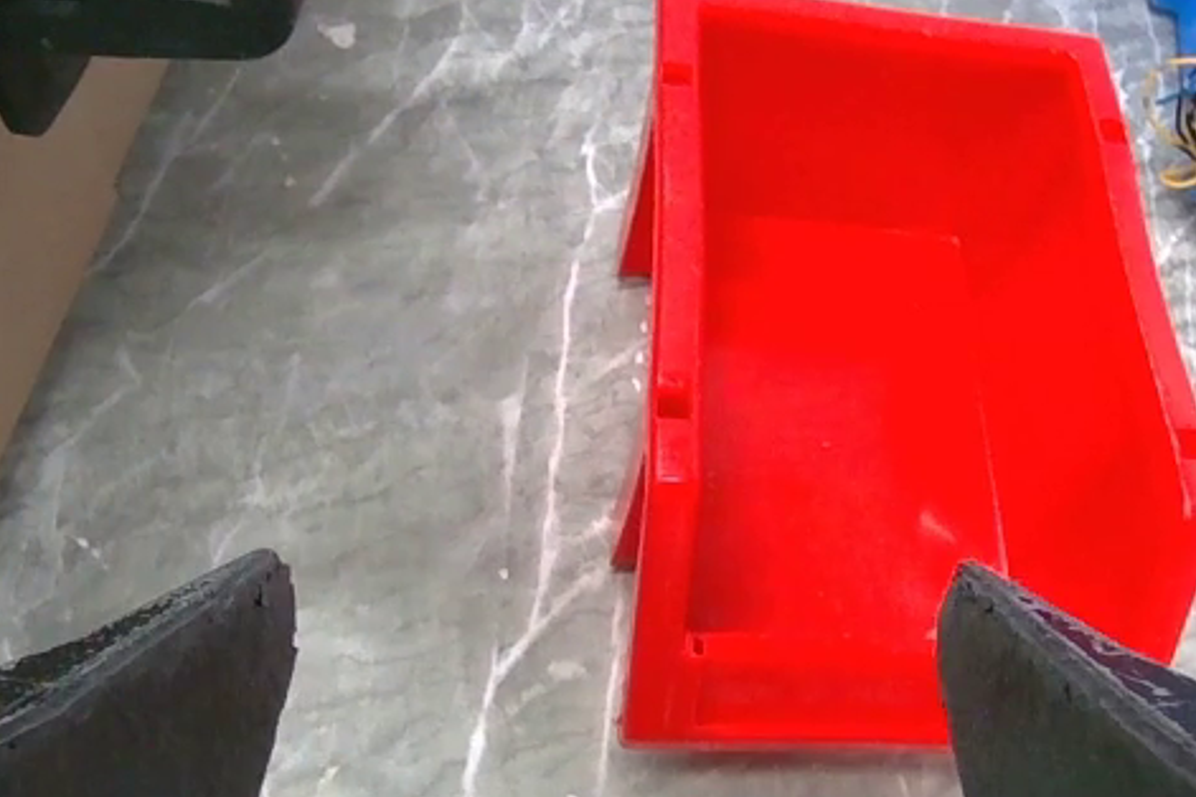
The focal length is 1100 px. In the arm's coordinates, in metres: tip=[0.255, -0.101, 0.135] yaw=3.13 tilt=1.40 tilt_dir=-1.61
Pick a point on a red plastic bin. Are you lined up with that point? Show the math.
Red plastic bin: at (920, 394)
Spot straight below the gripper: (539, 783)
Error right in the picture ≈ 0.103 m
Error up in the picture ≈ 0.115 m
Picture right, in the arm's axes = (cos(yaw), sin(yaw)) = (cos(3.13), sin(3.13)) = (-1.000, 0.012)
Picture up, in the arm's axes = (-sin(yaw), cos(yaw)) = (-0.012, -1.000)
Move = error right × picture right + error up × picture up = 0.103 × (-1.000, 0.012) + 0.115 × (-0.012, -1.000) = (-0.104, -0.114) m
Target = tip + move = (0.255, -0.101) + (-0.104, -0.114) = (0.151, -0.215) m
Distance to move = √((-0.104)² + (-0.114)²) = 0.154 m
Lined up (within 0.02 m)? 0.154 ≥ 0.02, so no
